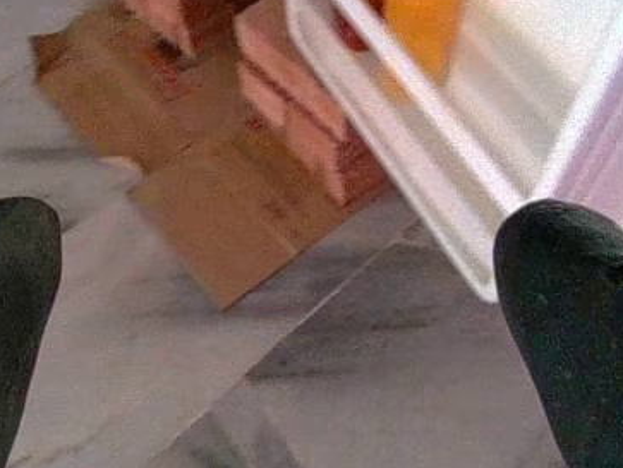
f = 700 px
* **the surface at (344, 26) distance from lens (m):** 0.597
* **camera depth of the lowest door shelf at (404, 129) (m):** 0.555
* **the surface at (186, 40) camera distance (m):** 1.020
